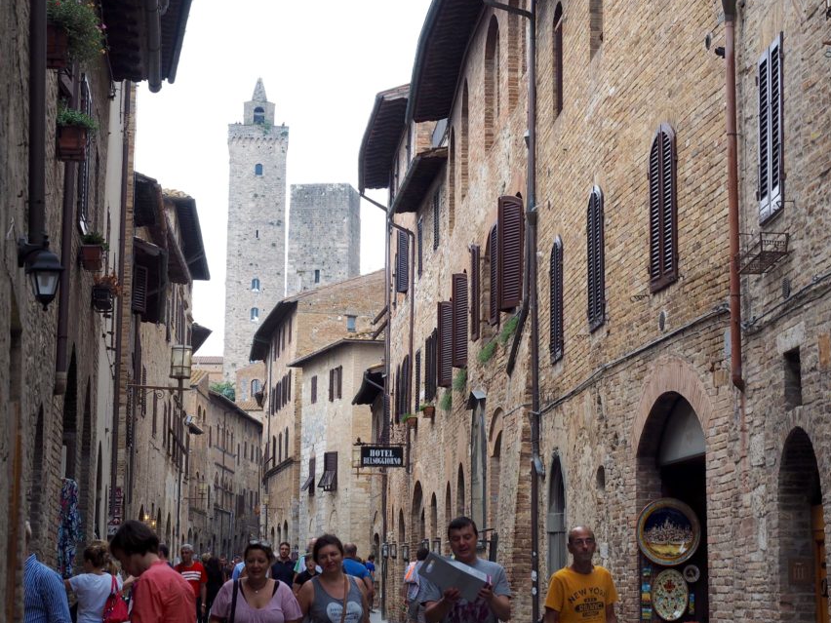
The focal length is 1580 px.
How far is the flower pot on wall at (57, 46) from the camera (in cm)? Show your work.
Opposite edges: (56, 25), (56, 70)
True size ≈ 32.7 cm
Apparent size = 70 - 25 = 45 px
Distance from the camera = focal length × true size / apparent size = 1580 × 32.7 / 45 = 1148.1 cm
